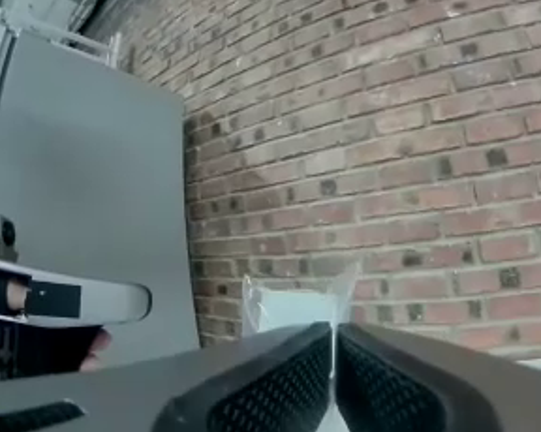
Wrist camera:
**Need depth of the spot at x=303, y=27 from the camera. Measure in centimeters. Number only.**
67.0

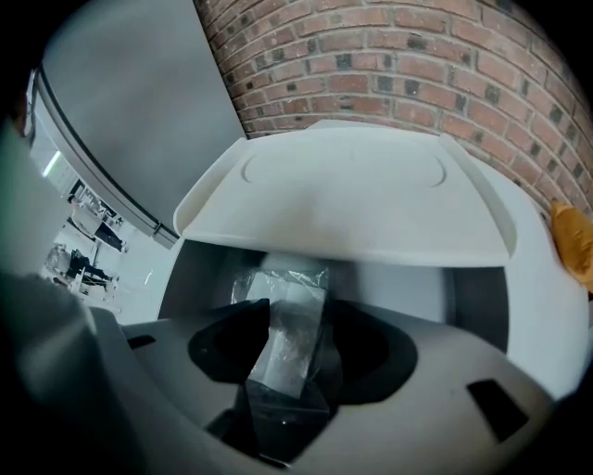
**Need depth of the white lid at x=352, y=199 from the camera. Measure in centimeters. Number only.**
7.9

